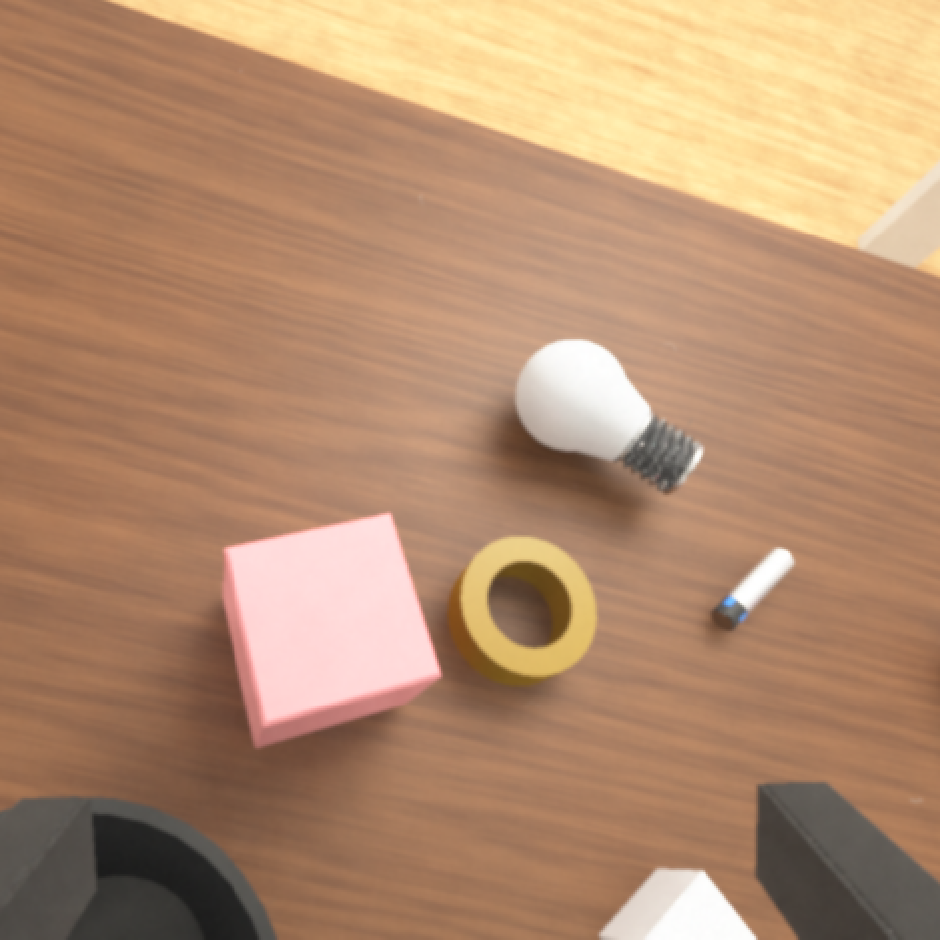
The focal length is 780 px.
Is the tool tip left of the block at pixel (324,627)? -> no
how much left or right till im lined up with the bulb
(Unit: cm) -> 6.9 cm to the right, more or less.
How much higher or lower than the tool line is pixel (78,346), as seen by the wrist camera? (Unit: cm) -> Move 8.3 cm up.
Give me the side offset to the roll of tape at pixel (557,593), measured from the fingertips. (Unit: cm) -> 5.2 cm to the right or so.
